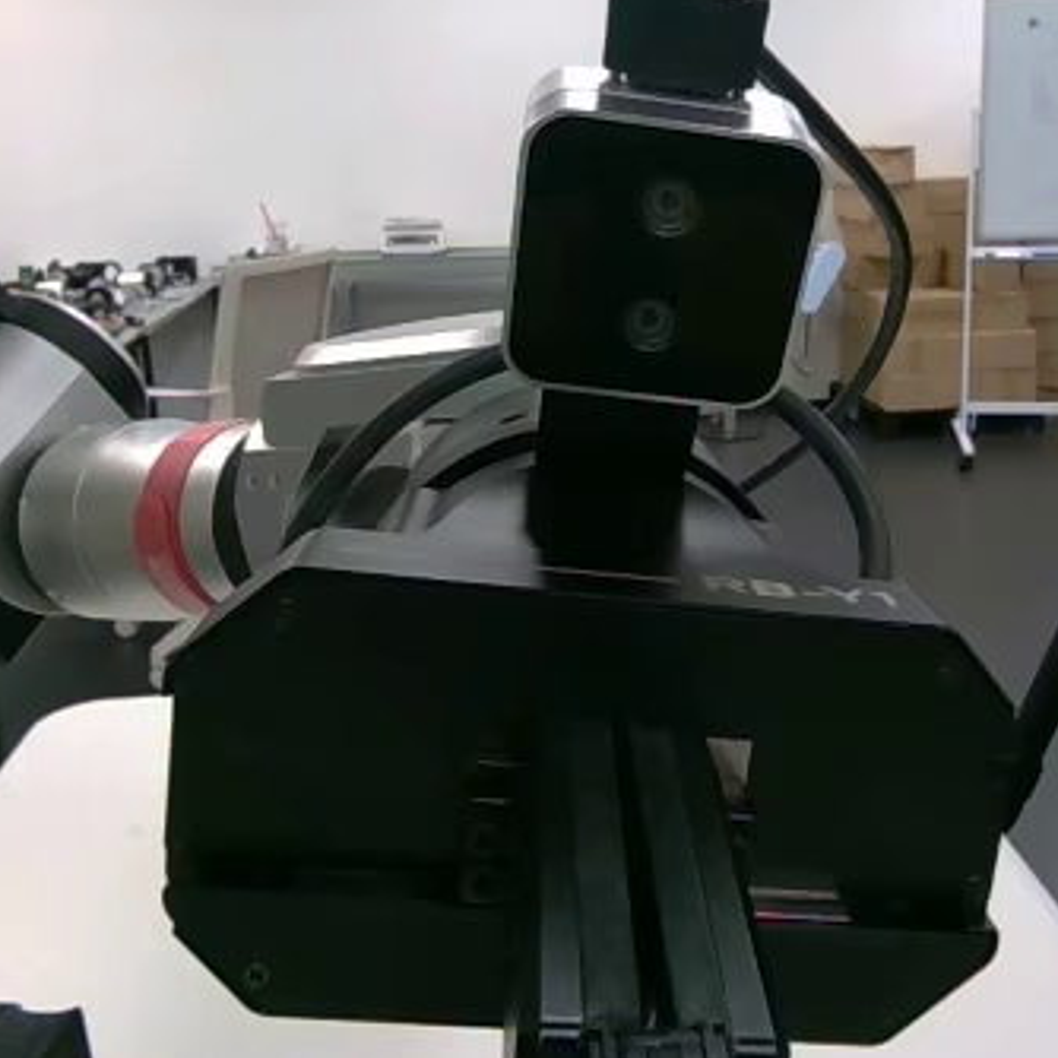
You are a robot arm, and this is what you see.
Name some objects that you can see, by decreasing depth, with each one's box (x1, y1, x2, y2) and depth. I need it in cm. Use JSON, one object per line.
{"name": "brown cardboard box", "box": [922, 215, 966, 288], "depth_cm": 503.4}
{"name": "brown cardboard box", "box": [912, 177, 969, 219], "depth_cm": 502.8}
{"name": "brown cardboard box", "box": [972, 367, 1039, 402], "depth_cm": 497.9}
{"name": "brown cardboard box", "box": [972, 329, 1036, 377], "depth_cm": 496.4}
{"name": "brown cardboard box", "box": [972, 288, 1029, 333], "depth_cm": 494.9}
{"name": "brown cardboard box", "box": [972, 260, 1023, 295], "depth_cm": 493.4}

